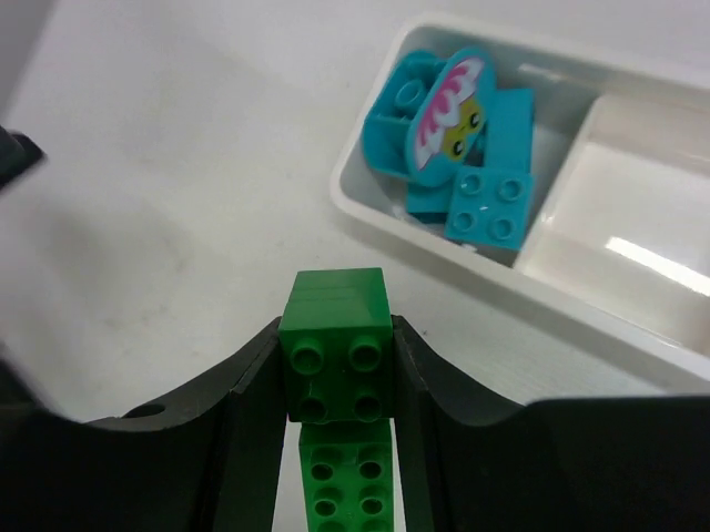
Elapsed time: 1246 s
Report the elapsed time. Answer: The elapsed time is 1246 s.
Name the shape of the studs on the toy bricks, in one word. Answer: Round
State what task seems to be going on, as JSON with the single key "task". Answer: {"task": "handling toy building bricks with a gripper"}
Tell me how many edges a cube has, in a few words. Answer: It has twelve edges
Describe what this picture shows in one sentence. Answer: A black gripper holds green toy bricks above a pale surface, near a white divided container with blue bricks and a piece with a smiling face in one compartment.
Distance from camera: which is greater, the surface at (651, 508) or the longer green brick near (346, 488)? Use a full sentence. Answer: Between the surface at (651, 508) and the longer green brick near (346, 488), the more distant from the lens is the longer green brick near (346, 488).
